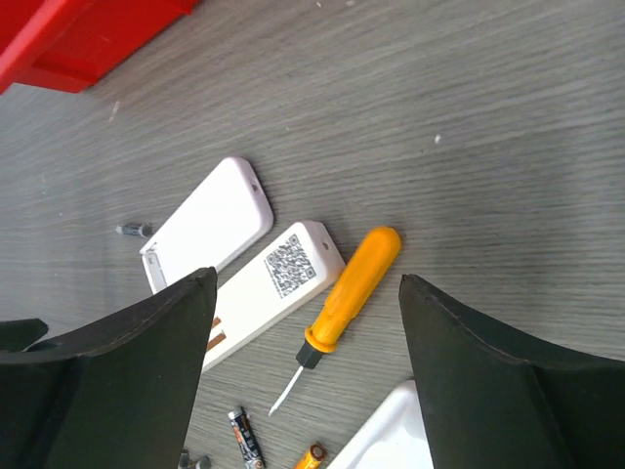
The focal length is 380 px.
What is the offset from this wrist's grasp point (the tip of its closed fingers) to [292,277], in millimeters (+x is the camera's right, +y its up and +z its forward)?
(-9, -5, 54)

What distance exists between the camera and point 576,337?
146 mm

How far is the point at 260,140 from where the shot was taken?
9.54 inches

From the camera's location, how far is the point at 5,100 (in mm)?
525

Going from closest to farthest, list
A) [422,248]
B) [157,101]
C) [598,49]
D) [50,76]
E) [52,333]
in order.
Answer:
[598,49] → [422,248] → [157,101] → [50,76] → [52,333]

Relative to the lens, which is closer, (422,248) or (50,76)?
(422,248)

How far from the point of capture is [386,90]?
0.623 feet

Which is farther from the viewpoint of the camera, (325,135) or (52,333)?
(52,333)

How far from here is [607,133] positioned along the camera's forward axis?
0.139m

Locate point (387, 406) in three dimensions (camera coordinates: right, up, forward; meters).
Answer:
(0.034, -0.081, 0.178)

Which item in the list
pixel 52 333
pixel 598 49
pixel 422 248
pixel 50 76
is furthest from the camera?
pixel 52 333

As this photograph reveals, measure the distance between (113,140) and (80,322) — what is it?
20.2cm

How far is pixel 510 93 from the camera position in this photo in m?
0.157

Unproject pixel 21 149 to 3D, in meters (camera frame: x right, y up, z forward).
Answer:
(-0.381, 0.111, 0.494)

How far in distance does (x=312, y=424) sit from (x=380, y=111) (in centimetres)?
18.0

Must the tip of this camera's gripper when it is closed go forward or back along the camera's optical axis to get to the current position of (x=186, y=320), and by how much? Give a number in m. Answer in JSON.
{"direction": "back", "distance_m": 0.035}

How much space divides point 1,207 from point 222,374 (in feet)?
1.648

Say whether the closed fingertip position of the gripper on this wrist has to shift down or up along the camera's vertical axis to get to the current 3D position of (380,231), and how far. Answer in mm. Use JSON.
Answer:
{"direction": "up", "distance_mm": 19}

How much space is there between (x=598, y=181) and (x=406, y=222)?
0.077 meters

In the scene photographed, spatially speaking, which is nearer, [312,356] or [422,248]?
[422,248]

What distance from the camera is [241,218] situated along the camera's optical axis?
231mm

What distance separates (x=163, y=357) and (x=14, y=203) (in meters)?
0.567

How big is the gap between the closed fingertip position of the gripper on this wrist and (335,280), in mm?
51

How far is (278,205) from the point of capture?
0.234 meters

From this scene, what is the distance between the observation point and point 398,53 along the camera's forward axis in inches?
7.31

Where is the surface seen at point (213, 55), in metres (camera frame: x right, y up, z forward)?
(-0.071, 0.126, 0.266)
